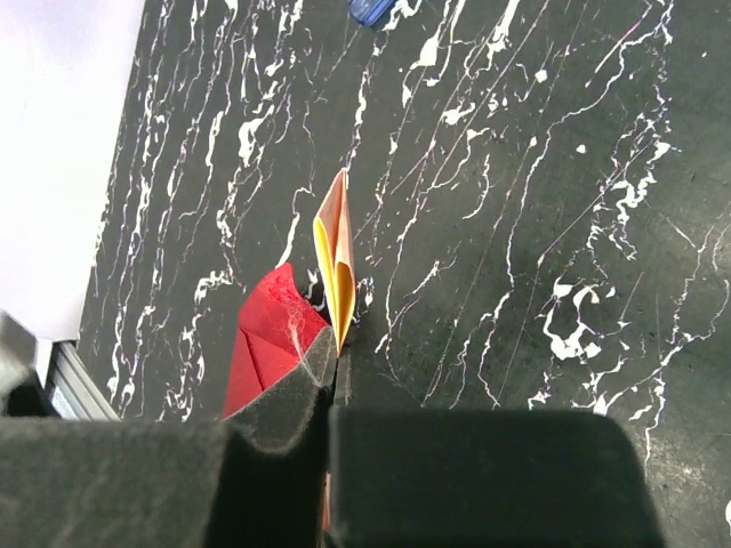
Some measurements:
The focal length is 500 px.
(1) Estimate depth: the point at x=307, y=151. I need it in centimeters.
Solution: 38.7
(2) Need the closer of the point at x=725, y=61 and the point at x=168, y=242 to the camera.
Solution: point at x=725, y=61
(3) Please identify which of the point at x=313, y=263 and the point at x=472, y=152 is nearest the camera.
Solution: point at x=472, y=152
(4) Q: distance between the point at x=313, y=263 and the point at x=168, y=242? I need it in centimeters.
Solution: 21.9
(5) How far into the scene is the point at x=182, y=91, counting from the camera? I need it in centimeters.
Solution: 50.9
